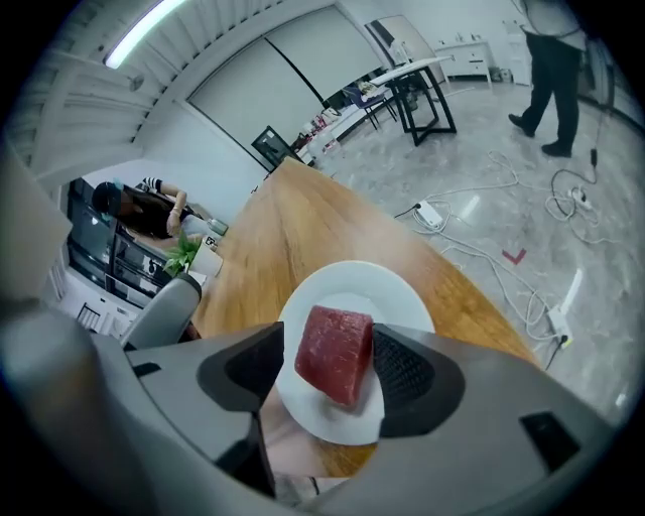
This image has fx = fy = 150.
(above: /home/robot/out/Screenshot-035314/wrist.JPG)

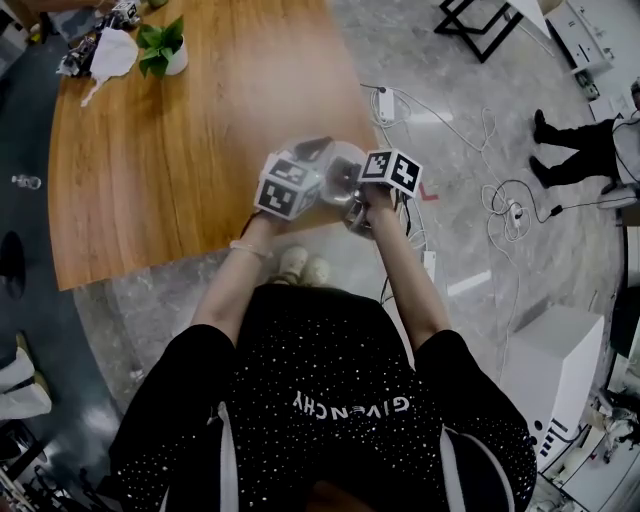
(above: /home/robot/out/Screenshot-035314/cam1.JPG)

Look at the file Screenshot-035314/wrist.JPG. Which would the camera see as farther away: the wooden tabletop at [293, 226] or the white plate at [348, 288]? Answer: The wooden tabletop.
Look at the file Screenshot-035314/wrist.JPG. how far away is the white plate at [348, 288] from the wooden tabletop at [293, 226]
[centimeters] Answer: 17.6 centimeters.
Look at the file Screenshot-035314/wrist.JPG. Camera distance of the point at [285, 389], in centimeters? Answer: 11.9 centimeters.
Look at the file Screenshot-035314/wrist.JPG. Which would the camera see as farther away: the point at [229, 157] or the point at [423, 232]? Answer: The point at [229, 157].
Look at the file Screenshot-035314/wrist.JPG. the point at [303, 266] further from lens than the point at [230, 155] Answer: No.
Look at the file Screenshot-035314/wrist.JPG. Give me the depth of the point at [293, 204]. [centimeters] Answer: 33.0 centimeters.
